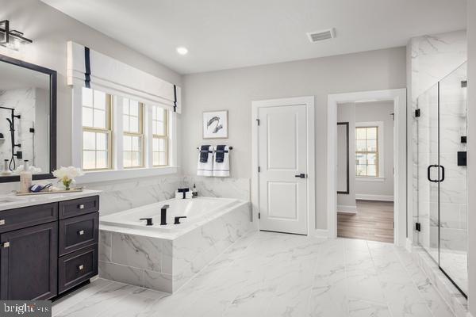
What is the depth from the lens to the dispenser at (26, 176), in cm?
220.9
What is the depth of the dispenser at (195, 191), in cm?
447.3
